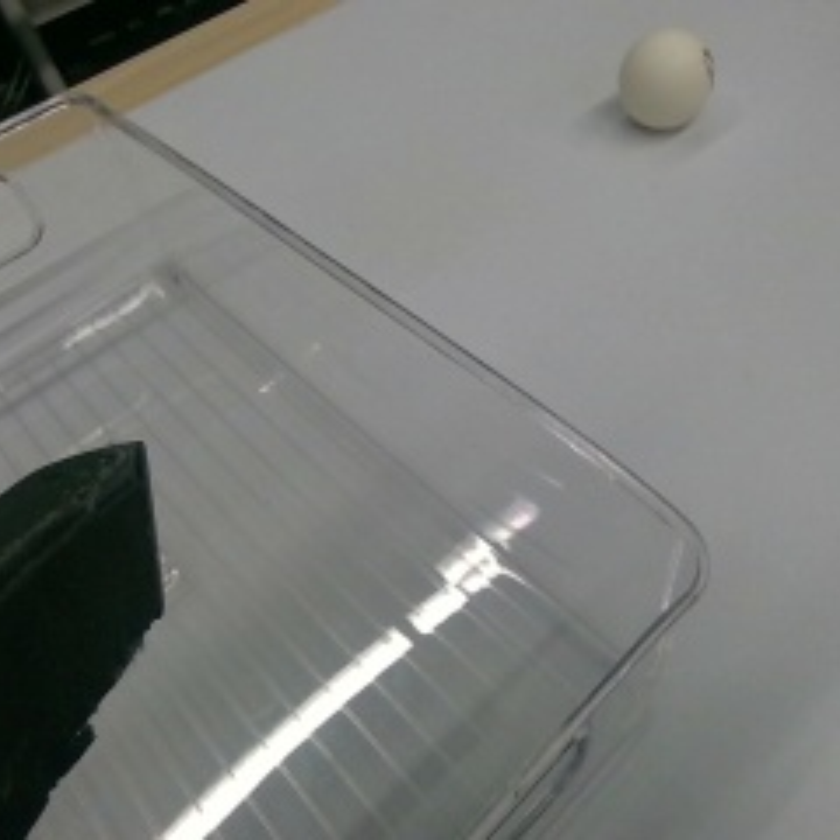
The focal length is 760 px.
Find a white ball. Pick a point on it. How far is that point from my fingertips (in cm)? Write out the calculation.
Where the fingertips would meet: pixel (526, 470), depth ≈ 11.4 cm
White ball: pixel (666, 78), depth ≈ 31.6 cm
Forward = object depth - fingertip depth = 31.6 - 11.4 = 20.2 cm
Right of the fingertips ≈ 7.6 cm
Down from the fingertips ≈ -15.0 cm
Total distance = sqrt(forward^2 + right^2 + down^2) = sqrt(20.2^2 + 7.6^2 + (-15.0)^2) = 26.3 cm
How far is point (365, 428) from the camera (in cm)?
26.3
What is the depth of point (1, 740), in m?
0.06
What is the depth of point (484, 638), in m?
0.21
